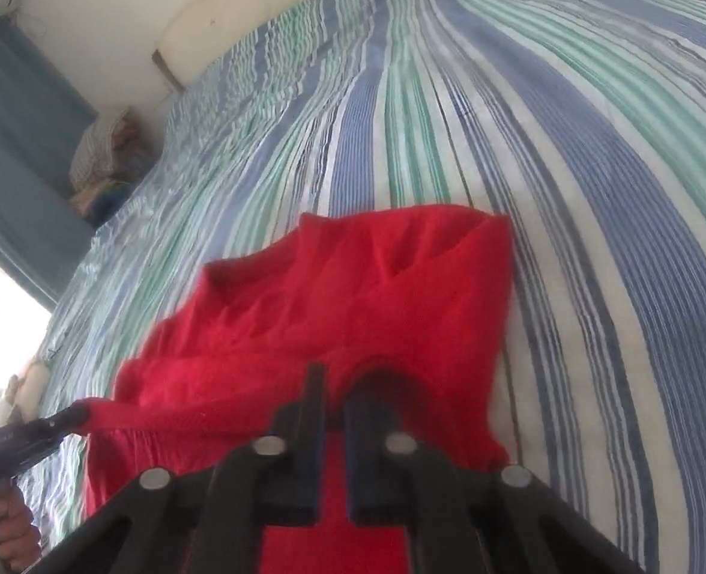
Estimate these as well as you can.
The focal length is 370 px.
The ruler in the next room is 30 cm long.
### What depth does the camera see the point at (151, 262) at in mm?
580 mm.

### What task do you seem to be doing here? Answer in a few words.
Folding a red garment

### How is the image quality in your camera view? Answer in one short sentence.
The image is soft and slightly blurry, with bright light at the left edge.

### Give me the depth of the sweater seen at (357, 297). Answer in mm.
It's roughly 233 mm from the lens.

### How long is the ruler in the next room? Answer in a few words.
30 cm

### distance camera the point at (169, 19)
Answer in mm.
1322 mm or so.

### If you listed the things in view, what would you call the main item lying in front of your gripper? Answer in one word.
Garment

